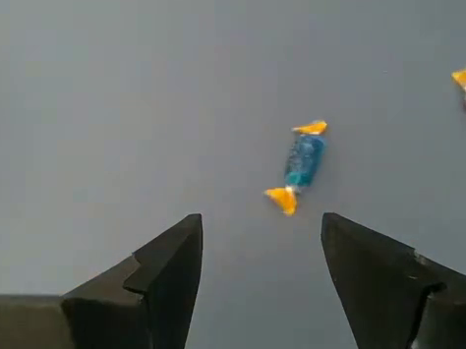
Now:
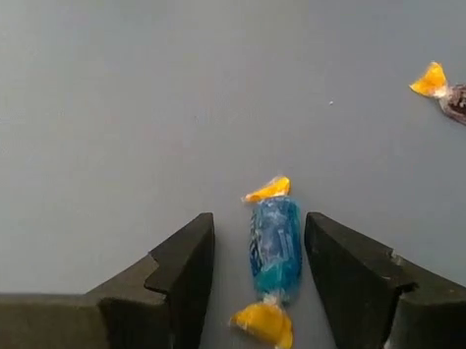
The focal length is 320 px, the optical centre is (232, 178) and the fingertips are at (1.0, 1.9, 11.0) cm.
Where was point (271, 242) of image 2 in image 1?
[300, 160]
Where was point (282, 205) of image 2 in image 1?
[314, 142]
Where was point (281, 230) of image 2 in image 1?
[308, 155]
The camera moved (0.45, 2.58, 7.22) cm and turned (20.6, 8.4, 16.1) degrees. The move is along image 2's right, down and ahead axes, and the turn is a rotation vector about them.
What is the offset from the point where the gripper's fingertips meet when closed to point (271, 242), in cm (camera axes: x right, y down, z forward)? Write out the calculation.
In image 1: (300, 160)
Lens distortion: small
Corrected for the turn = (300, 160) rotated by (-20.6, -8.4, -16.1) degrees = (262, 264)
Parallax in y = 264 - 242 = 22 px
Pixels from centre = 264 - 178 = 86 px
Depth = (focal length · move down - pixels from centre · move ahead) / parallax = (320 · 2.58 - 86 · 7.22) / 22 = (825.6 - 620.92) / 22 = 204.68 / 22 = 9.3 cm
Right of the camera = (x - centre x) · depth / focal length = (271 - 232) · 9.3 / 320 = 1.1 cm
Down from the camera = (y - centre y) · depth / focal length = (242 - 178) · 9.3 / 320 = 1.9 cm
Offset = (right, down, depth) - fingertips = (1.1, 1.9, 9.3) - (1.0, 1.9, 11.0) = (0.1, 0.0, -1.7) cm
Is that point where the fingertips would close? yes
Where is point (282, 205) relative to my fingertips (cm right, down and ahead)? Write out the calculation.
In image 1: (314, 142)
Lens distortion: small
Corrected for the turn = (314, 142) rotated by (-20.6, -8.4, -16.1) degrees = (270, 242)
Parallax in y = 242 - 205 = 37 px
Pixels from centre = 242 - 178 = 64 px
Depth = (focal length · move down - pixels from centre · move ahead) / parallax = (320 · 2.58 - 64 · 7.22) / 37 = (825.6 - 462.08) / 37 = 363.52 / 37 = 9.8 cm
Right of the camera = (x - centre x) · depth / focal length = (282 - 232) · 9.8 / 320 = 1.5 cm
Down from the camera = (y - centre y) · depth / focal length = (205 - 178) · 9.8 / 320 = 0.8 cm
Offset = (right, down, depth) - fingertips = (1.5, 0.8, 9.8) - (1.0, 1.9, 11.0) = (0.5, -1.1, -1.2) cm
Is that point where the fingertips would close? maybe
